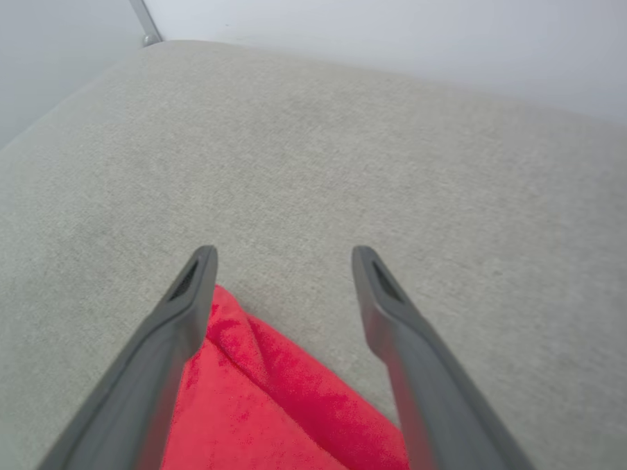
(1) Which lies at the greater depth: the red cloth near (267, 407) or the spot at (252, 86)?
Solution: spot at (252, 86)
(2) Under 20 centimeters from the camera, the spot at (601, 78)? True or false?
Solution: False.
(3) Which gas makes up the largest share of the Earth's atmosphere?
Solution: Nitrogen.
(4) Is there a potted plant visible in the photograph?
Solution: No, there is not.
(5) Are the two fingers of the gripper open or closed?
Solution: The gripper fingers are open.
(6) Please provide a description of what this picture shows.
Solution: A bright red piece of fabric lies on a plain grey surface beneath the two dark fingers of a gripper, with a pale wall in the background.
